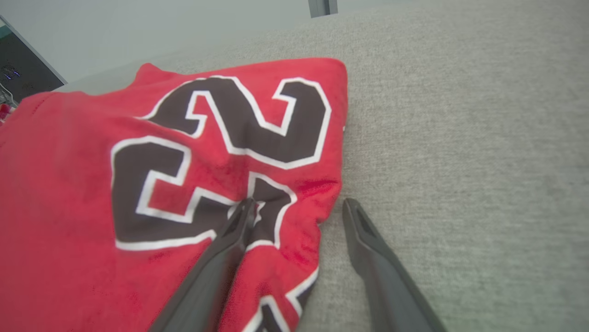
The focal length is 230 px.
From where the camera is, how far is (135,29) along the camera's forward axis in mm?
656

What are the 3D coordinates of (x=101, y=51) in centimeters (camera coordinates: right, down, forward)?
(-64.6, -44.2, 73.3)

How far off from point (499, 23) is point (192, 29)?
725 mm

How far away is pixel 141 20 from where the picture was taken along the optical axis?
0.630 m

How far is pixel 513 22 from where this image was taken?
13.4 centimetres

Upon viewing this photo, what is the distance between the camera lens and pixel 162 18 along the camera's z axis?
0.617 metres

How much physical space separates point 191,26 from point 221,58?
1.883 ft

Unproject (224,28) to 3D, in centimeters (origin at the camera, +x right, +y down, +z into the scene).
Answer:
(-18.9, -42.2, 61.0)

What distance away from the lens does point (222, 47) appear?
0.727 feet

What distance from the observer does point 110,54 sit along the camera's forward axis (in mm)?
739

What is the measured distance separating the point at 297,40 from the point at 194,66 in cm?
10.0

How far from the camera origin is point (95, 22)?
65.5cm

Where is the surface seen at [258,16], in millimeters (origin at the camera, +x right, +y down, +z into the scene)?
(-91, -425, 571)

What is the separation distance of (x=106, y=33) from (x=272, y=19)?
544 mm

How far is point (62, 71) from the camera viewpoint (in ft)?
2.674

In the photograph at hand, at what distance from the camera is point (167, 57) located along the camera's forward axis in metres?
0.255
